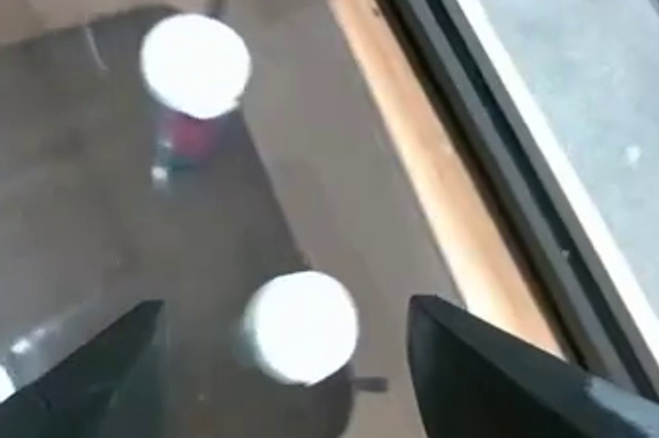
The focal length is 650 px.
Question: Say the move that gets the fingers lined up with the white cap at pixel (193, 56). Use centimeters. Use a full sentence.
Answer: To aim the arm at the white cap at pixel (193, 56), jog it 2.3 centimeters to the left and 3.6 centimeters up.

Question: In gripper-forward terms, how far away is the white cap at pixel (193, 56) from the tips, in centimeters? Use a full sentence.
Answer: The forward offset of the white cap at pixel (193, 56) from the gripper's fingertips along the gripper's axis is 8.2 centimeters.

